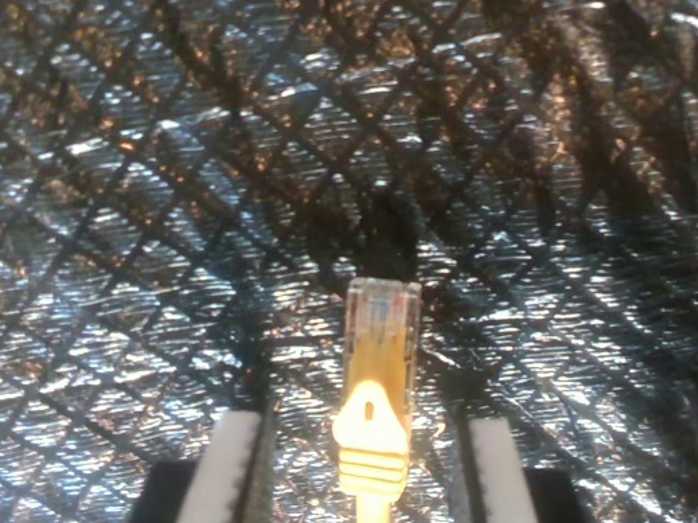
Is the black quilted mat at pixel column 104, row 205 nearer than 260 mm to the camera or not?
yes

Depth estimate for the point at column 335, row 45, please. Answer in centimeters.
around 12.5 cm

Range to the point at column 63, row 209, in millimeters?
around 131 mm

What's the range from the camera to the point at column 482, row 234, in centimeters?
around 13.6 cm

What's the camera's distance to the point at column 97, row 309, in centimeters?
around 13.8 cm

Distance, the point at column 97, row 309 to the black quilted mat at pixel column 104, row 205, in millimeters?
around 18 mm

